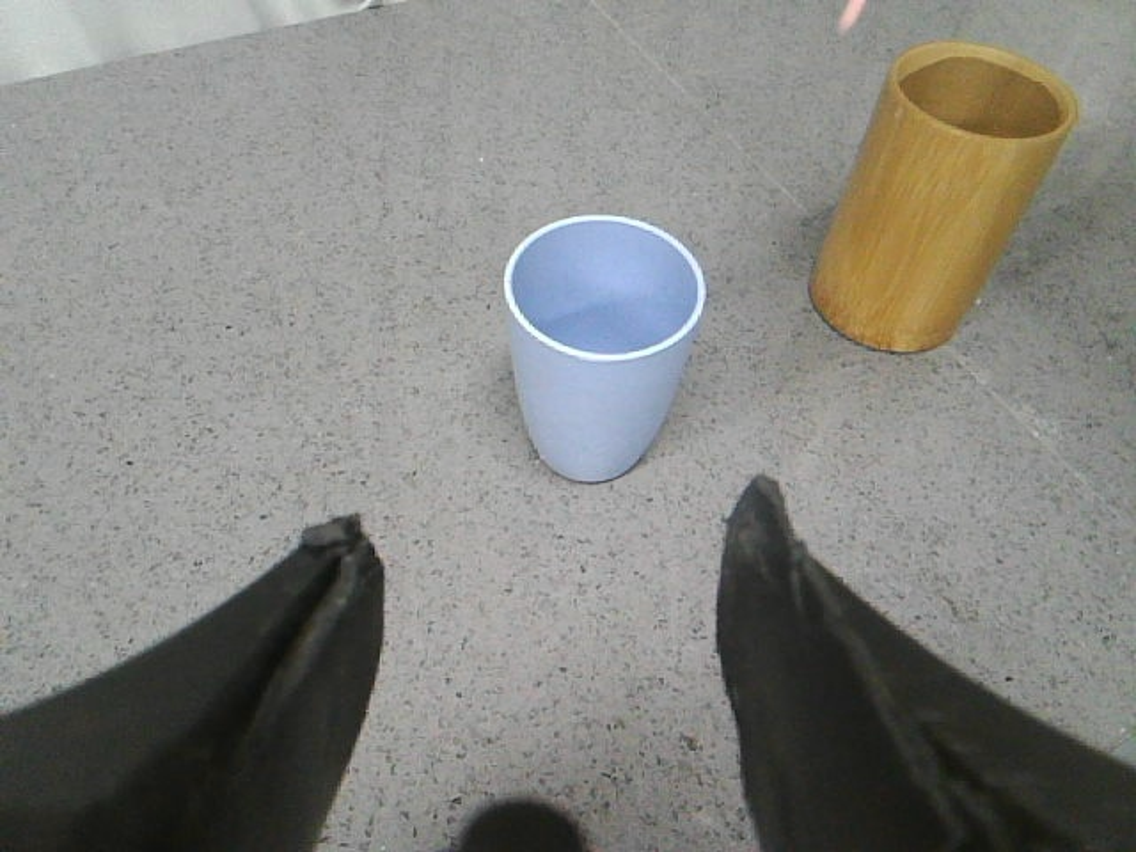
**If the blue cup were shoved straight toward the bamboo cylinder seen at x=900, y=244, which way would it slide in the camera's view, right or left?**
right

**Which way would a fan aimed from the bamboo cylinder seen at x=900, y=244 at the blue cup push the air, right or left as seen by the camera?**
left

